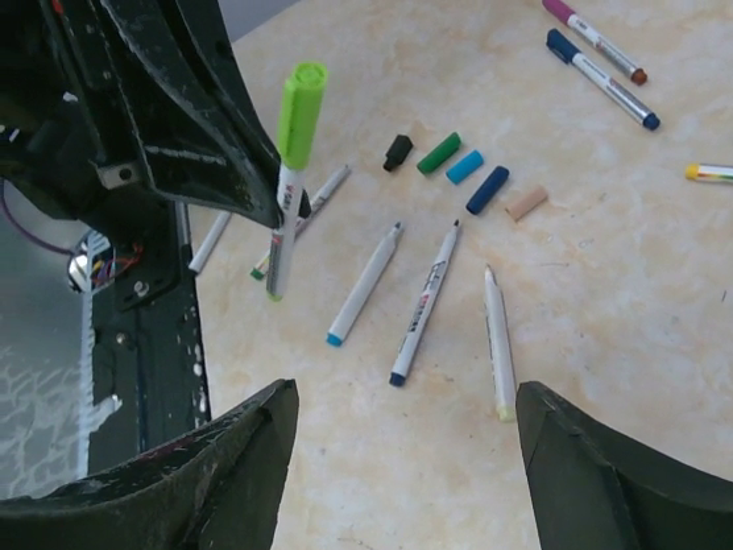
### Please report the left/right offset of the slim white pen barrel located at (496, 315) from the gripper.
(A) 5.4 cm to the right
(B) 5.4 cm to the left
A

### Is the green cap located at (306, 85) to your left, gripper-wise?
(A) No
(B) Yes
B

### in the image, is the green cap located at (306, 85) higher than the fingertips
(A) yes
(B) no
A

